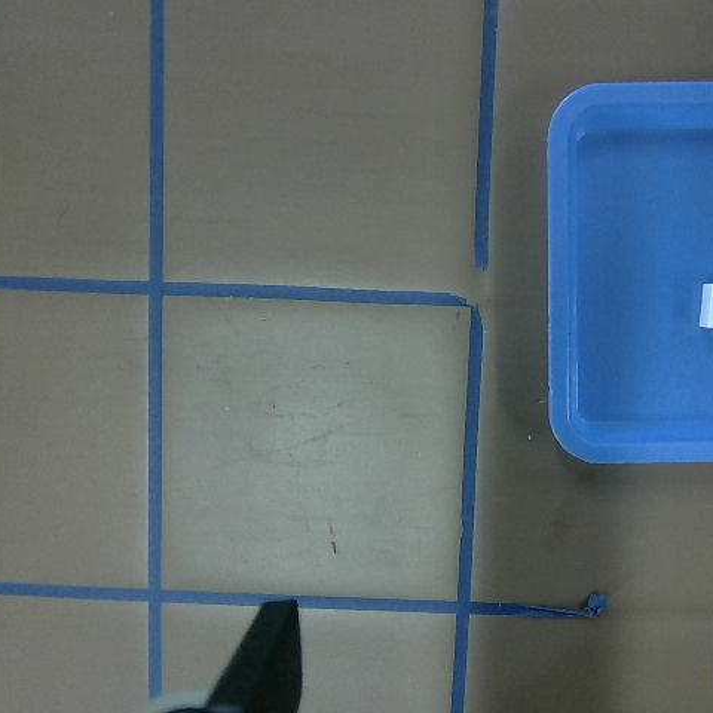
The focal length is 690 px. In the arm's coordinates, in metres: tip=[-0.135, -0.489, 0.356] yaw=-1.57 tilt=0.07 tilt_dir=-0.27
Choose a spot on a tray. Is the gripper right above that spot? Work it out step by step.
Tray: pixel (688, 184)
Spot straight below the gripper: (472, 410)
Gap right in the image ≈ 0.163 m
Gap up in the image ≈ 0.165 m
Image right, in the arm's axes = (cos(yaw), sin(yaw)) = (cos(-1.57), sin(-1.57)) = (0.001, -1.000)
Image up, in the arm's axes = (-sin(yaw), cos(yaw)) = (1.000, 0.001)
Move = gap right × image right + gap up × image up = 0.163 × (0.001, -1.000) + 0.165 × (1.000, 0.001) = (0.165, -0.163) m
New position = tip + move = (-0.135, -0.489) + (0.165, -0.163) = (0.030, -0.652) m
Length of the move = √(0.165² + (-0.163)²) = 0.232 m
Lined up (within 0.02 m)? 0.232 ≥ 0.02, so no
